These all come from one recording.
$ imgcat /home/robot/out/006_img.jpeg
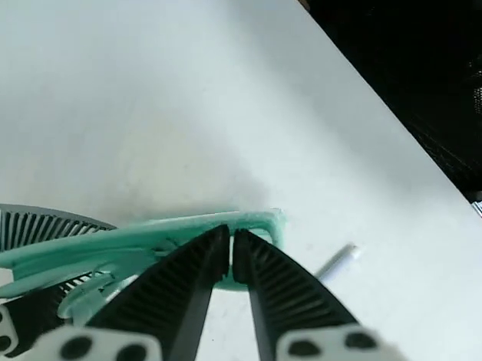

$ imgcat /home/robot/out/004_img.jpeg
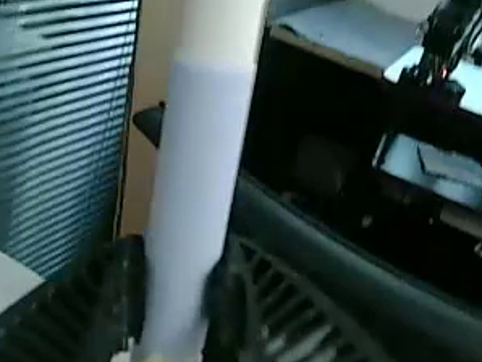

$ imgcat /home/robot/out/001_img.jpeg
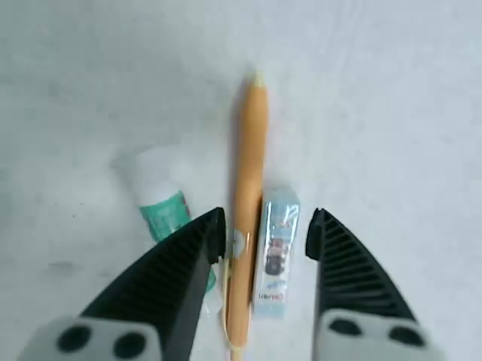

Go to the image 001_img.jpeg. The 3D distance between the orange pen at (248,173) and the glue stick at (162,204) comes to 0.042 m.
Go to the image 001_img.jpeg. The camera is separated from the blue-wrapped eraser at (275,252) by 0.152 m.
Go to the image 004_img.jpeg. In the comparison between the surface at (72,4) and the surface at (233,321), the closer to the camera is the surface at (233,321).
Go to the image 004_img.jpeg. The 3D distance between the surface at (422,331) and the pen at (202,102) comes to 0.443 m.
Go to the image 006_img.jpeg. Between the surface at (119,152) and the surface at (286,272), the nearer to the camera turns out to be the surface at (286,272).
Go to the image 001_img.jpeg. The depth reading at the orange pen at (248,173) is 0.149 m.
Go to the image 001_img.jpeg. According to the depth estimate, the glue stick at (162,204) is 0.155 m from the camera.
